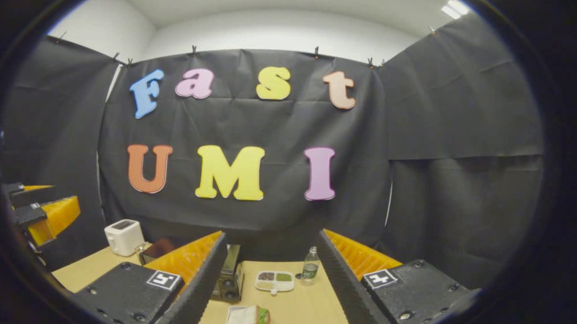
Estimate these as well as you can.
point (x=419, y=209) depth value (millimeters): 699
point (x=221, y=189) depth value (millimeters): 831
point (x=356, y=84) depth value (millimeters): 1006
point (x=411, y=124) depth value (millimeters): 785
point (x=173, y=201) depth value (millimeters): 775
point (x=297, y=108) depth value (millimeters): 930
